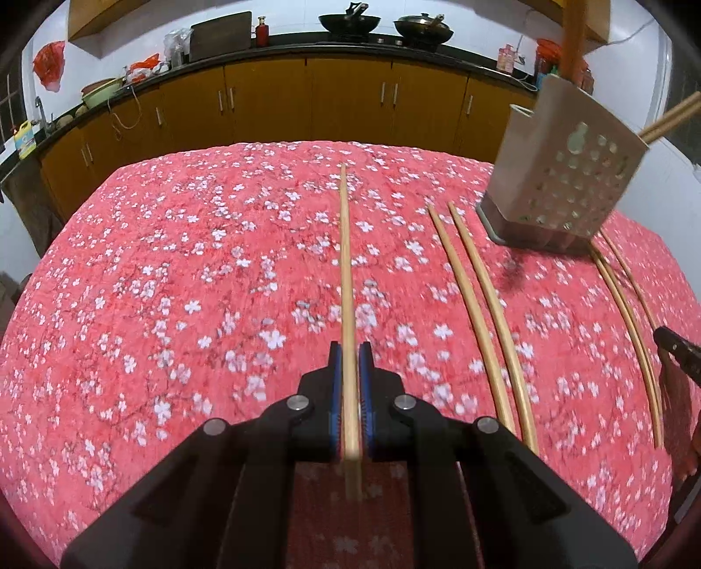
Query: Point column 552, row 218 and the beige perforated utensil holder seen at column 565, row 174: which of them is farther from the lens?
Result: Point column 552, row 218.
Query: Is point column 352, row 442 more remote from the camera than the red floral tablecloth seen at column 175, row 285? Yes or no?
Result: No.
Query: what is distance of the wooden chopstick seen at column 345, row 272 to the camera
Result: 156 millimeters.
Query: Tell me the distance from the viewpoint to point column 508, row 363.
Result: 125 millimeters.
Query: Is point column 361, row 101 set back farther from the camera than point column 313, row 172? Yes or no?
Result: Yes.
Query: How much distance lies between the beige perforated utensil holder seen at column 565, row 174 and the wooden chopstick seen at column 345, row 272, point to point?
Result: 174 millimeters.
